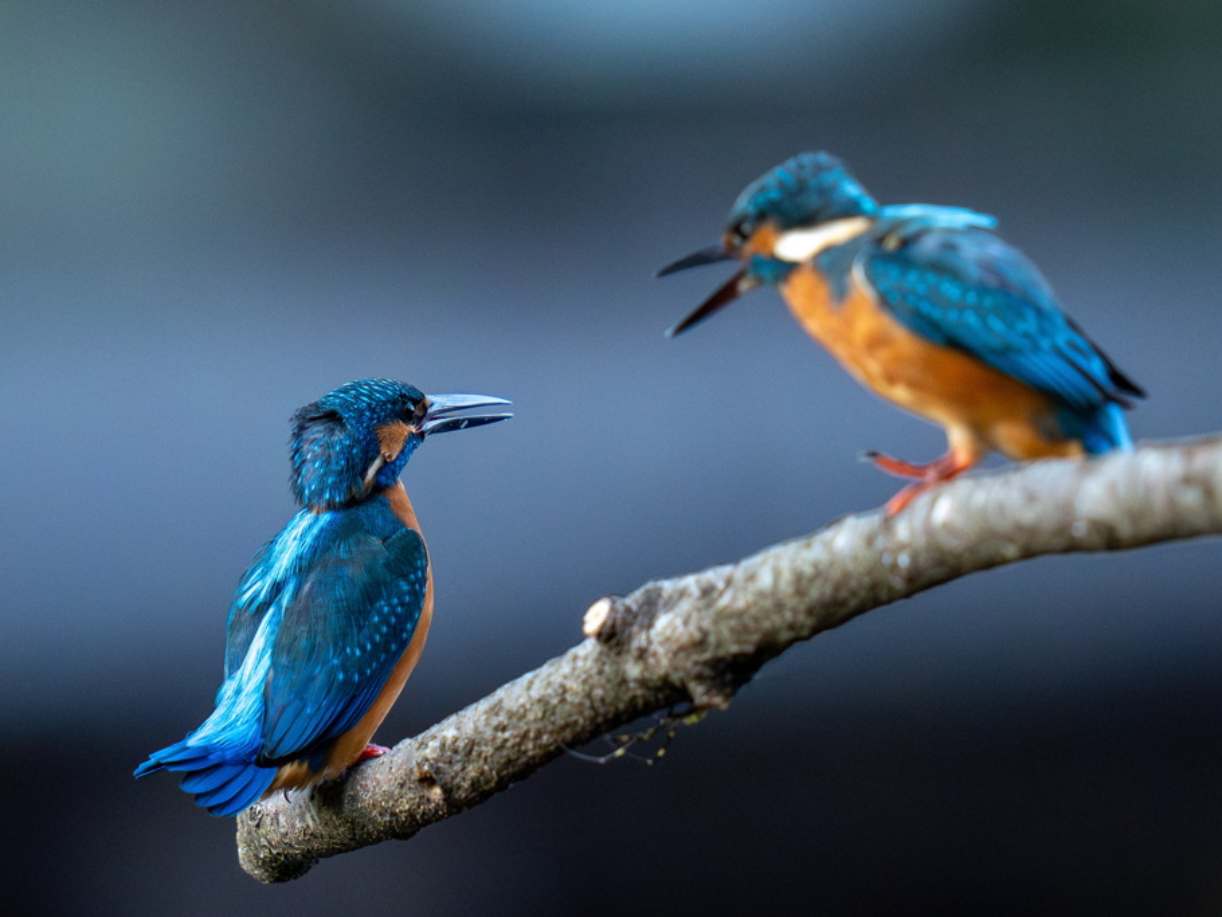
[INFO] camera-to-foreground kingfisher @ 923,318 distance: 41.5 cm.
